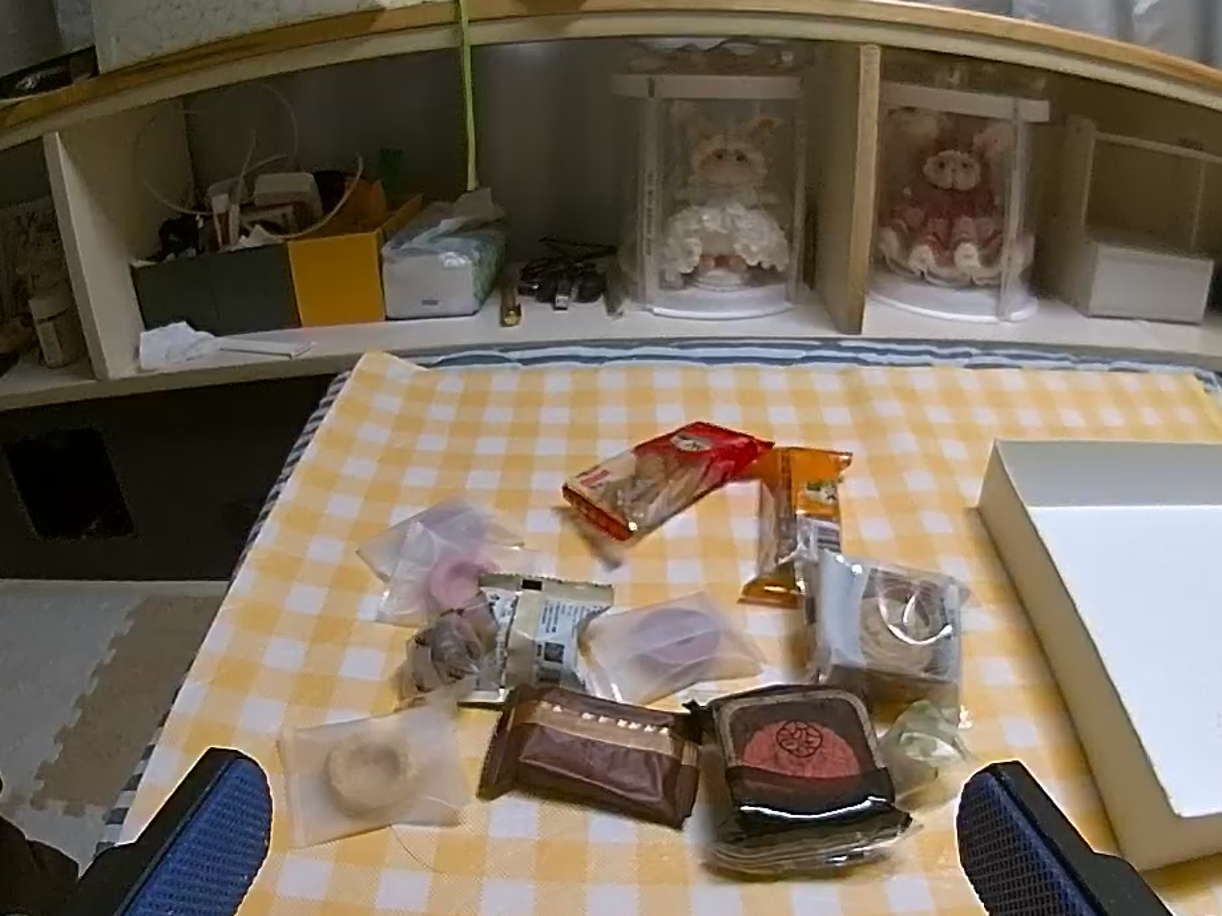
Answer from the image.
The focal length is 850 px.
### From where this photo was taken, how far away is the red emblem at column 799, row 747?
31.9 cm

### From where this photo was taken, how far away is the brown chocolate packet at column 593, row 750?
33.3 cm

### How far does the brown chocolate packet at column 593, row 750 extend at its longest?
8.6 cm

